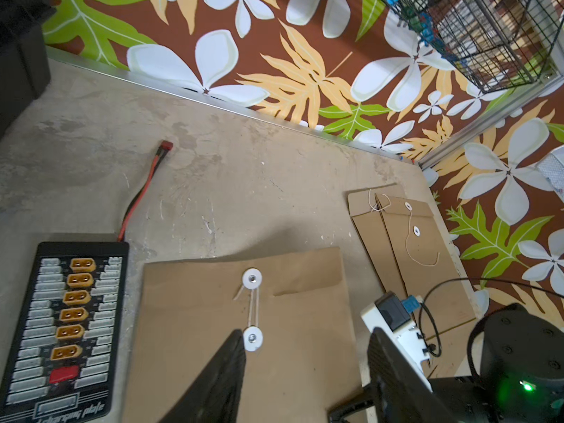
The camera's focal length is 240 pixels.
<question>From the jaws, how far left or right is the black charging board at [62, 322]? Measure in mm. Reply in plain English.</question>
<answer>Measured sideways from the fingers, the position of the black charging board at [62, 322] is 215 mm left.</answer>
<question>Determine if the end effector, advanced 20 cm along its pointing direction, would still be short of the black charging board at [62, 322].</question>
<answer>No.</answer>
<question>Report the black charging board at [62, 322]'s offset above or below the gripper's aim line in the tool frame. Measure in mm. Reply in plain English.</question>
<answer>The up/down move of the end effector in its own frame that lines it up with the black charging board at [62, 322] is 88 mm down.</answer>
